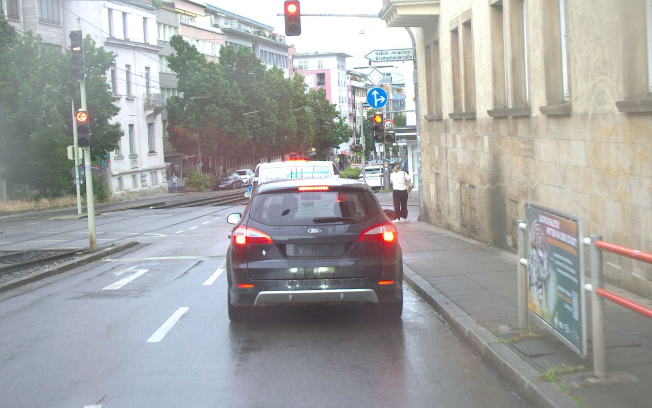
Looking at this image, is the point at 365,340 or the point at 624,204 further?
the point at 624,204

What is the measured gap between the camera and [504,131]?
19.8 metres

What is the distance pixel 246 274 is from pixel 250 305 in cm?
36

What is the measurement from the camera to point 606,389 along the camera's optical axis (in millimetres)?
7173

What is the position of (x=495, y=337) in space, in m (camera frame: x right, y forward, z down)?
(1.43, 9.67, 1.13)

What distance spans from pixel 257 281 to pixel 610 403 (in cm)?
497

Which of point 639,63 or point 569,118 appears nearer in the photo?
point 639,63

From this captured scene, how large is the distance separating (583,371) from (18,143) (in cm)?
5736

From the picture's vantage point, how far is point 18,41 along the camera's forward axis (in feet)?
205

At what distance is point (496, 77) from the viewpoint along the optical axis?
20.4m

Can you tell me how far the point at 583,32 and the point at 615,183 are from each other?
2095 millimetres

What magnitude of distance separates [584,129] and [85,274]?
344 inches

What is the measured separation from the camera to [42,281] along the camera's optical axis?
17.4 metres

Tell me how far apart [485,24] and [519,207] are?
4306 millimetres

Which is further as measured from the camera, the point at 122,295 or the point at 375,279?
the point at 122,295

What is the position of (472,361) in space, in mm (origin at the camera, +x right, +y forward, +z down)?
(1186, 9252, 1274)

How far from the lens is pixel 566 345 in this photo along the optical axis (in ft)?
28.8

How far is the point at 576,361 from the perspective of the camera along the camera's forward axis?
25.6 feet

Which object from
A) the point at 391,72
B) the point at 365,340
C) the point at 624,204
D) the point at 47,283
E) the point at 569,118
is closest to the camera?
the point at 365,340

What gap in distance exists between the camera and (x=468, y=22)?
23.5m

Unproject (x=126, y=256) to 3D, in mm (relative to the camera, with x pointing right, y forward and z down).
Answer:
(-3904, 23070, 1114)

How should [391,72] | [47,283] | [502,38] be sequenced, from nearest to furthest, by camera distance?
[47,283] → [502,38] → [391,72]

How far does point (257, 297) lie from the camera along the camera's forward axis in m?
11.2
